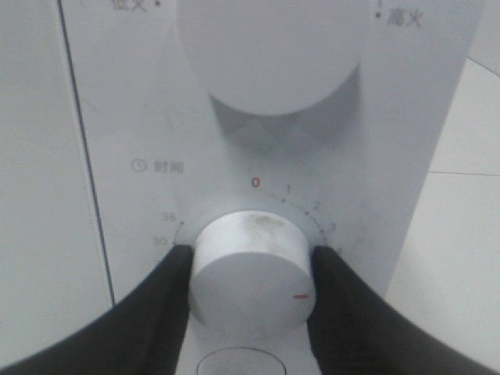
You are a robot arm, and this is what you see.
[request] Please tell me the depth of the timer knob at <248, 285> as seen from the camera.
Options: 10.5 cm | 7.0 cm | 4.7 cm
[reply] 10.5 cm
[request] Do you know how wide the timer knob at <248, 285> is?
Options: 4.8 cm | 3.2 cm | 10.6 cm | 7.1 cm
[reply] 3.2 cm
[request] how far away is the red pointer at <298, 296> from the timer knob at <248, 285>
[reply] 1.4 cm
